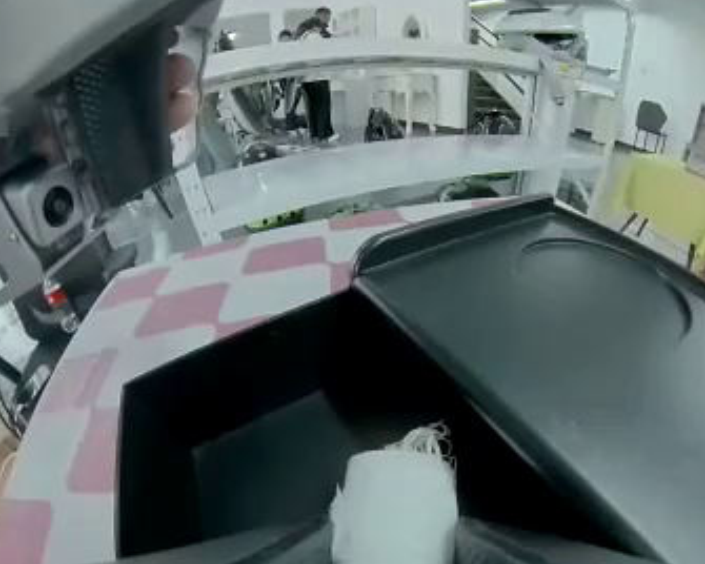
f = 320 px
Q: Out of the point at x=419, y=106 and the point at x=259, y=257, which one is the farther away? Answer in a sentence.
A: My answer is the point at x=419, y=106.
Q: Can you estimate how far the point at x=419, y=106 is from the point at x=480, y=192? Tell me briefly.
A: About 326.6 centimeters.
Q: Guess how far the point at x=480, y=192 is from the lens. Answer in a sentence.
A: The depth is 151.8 centimeters.
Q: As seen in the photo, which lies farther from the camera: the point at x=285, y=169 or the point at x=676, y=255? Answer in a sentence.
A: The point at x=676, y=255, it's more distant.
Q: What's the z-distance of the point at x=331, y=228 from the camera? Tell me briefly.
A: Roughly 34.0 centimeters.
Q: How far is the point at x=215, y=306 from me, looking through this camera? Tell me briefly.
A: Roughly 24.8 centimeters.
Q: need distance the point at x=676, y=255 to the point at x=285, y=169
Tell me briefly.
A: Approximately 271.3 centimeters.
